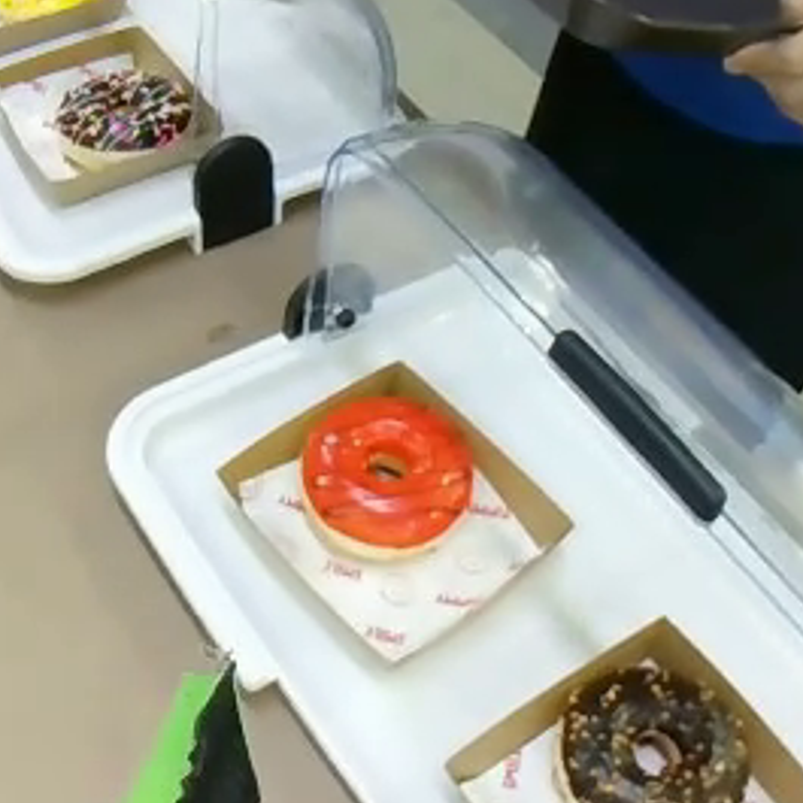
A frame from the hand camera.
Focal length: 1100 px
[request] i need the depth for the red donut at (383,465)
[reply] roughly 581 mm
[request] Across, is the red donut at (383,465) bigger than 40 mm?
[reply] yes
[request] How much is the distance from the red donut at (383,465) to the dark chocolate donut at (631,707)?
[reply] roughly 184 mm
